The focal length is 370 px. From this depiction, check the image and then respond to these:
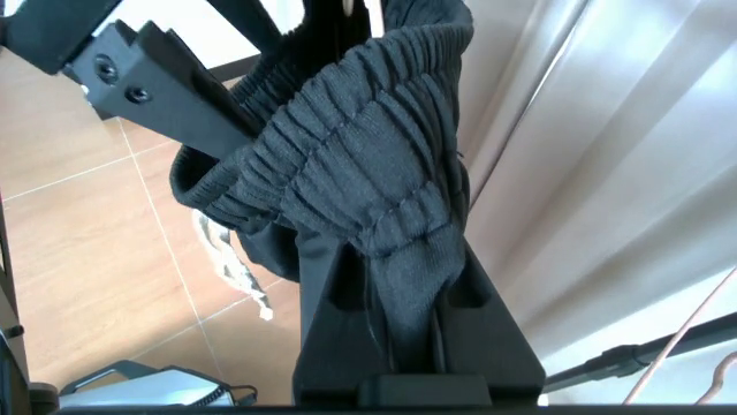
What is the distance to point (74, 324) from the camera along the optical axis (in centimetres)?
114.5

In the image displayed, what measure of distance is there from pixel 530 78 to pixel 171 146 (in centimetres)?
148.5

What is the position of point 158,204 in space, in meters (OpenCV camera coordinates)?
(-0.815, -0.020, 1.436)

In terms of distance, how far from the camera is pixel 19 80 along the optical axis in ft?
5.617

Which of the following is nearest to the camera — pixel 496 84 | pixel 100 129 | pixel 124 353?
pixel 496 84

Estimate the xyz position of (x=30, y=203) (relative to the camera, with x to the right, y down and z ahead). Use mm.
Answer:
(-1255, -25, 1355)

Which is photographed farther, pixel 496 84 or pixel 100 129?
pixel 100 129

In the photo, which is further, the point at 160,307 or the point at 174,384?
the point at 160,307

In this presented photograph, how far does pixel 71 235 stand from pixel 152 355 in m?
0.560

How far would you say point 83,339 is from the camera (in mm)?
1124

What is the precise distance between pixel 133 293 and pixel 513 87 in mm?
1301

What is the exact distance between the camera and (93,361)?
1.096 metres

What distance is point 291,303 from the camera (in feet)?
4.273

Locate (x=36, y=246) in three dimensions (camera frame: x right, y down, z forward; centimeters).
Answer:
(-115.3, 12.6, 126.7)

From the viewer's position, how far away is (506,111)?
0.748m

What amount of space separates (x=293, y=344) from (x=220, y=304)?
28.8 cm

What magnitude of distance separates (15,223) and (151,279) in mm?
551

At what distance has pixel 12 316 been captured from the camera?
0.357 meters

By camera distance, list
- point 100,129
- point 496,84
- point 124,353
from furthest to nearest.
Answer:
point 100,129, point 124,353, point 496,84

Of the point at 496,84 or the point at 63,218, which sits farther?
the point at 63,218

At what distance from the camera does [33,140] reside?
4.990 ft

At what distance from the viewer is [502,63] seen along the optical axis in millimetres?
681

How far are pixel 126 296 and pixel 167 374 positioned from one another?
46.6 centimetres
